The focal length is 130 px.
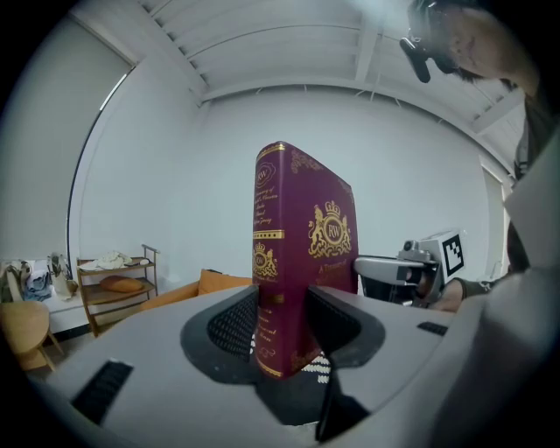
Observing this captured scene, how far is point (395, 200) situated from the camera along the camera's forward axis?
0.893 metres

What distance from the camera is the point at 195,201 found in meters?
1.237

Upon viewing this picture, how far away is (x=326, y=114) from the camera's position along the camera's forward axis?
104.4 centimetres

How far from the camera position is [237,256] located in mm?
1112

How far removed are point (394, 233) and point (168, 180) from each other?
226.6 cm

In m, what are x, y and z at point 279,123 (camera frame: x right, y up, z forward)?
(-0.013, 0.988, 1.124)

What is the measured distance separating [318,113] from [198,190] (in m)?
1.465

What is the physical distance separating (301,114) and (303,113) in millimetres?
21

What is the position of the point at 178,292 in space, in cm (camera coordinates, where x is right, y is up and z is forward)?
(-80.6, -54.9, 82.1)

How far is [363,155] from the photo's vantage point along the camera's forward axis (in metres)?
0.964

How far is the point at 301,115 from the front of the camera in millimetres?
1090

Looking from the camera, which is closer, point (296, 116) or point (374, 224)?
point (374, 224)

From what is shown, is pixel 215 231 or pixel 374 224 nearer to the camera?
pixel 374 224

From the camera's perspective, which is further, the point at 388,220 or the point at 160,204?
the point at 160,204

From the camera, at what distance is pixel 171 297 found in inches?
28.98

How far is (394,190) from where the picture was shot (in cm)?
89.9

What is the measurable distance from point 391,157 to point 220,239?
174.3 cm
